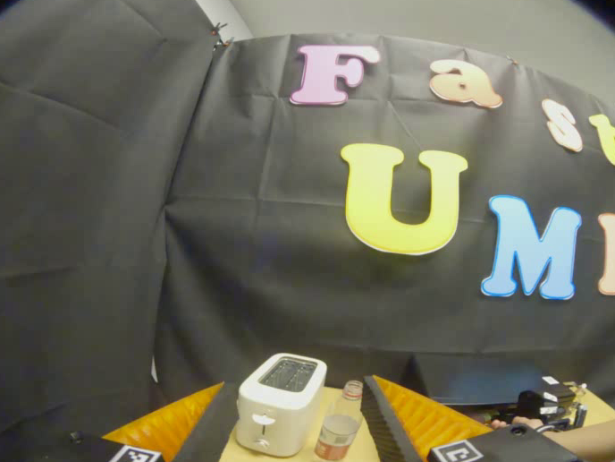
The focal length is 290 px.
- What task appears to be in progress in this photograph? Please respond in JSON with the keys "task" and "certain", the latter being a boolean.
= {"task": "moving a gripper near objects on a table, possibly to pick one up", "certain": false}
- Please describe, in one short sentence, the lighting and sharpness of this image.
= The scene is evenly lit, and the image is reasonably clear though somewhat soft in fine detail.
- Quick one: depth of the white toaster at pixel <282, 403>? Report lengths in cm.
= 39.8
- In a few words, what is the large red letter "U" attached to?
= The "U" is yellow; it is on black fabric.
